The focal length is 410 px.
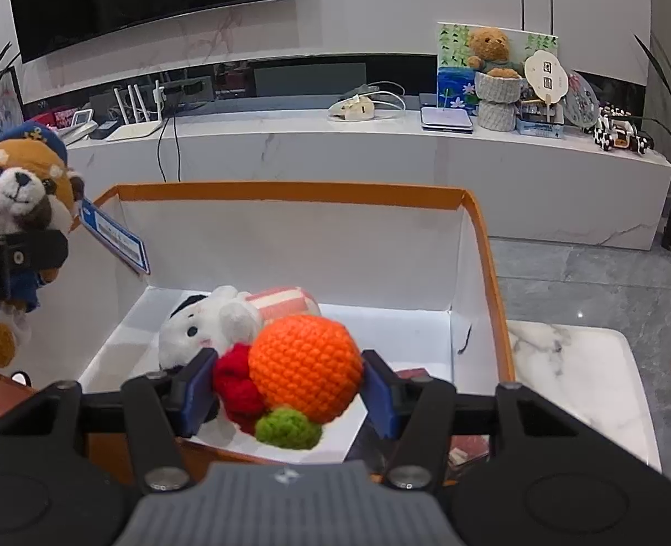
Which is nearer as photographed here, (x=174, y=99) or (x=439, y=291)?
(x=439, y=291)

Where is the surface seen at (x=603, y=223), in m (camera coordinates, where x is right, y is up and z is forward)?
(0.834, 0.143, 1.077)

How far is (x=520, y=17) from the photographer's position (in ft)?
3.282

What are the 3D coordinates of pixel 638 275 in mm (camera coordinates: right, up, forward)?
(920, -15, 1004)

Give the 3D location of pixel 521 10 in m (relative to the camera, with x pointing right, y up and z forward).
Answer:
(0.595, 0.784, 0.985)

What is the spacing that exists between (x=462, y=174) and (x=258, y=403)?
1.091m

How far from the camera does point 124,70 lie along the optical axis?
4.235ft

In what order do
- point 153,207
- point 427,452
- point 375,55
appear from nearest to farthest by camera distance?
point 427,452 → point 153,207 → point 375,55

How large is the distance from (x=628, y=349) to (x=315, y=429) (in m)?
0.323

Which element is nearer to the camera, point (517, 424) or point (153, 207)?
point (517, 424)

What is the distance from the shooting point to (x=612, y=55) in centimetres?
98.1

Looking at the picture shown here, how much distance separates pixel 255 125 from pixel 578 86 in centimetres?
104.1

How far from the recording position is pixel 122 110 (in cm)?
130.8

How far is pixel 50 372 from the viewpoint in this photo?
25.2cm

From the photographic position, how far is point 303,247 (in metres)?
0.322

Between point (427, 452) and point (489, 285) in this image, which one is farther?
point (489, 285)

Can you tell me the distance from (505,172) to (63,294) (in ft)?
3.580

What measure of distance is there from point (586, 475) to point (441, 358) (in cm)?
25.1

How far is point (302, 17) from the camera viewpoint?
112.5cm

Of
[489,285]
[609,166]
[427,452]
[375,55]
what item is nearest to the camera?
[427,452]

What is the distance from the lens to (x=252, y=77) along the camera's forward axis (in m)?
1.299

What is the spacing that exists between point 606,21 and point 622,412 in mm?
1299

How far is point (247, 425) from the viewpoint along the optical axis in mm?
121
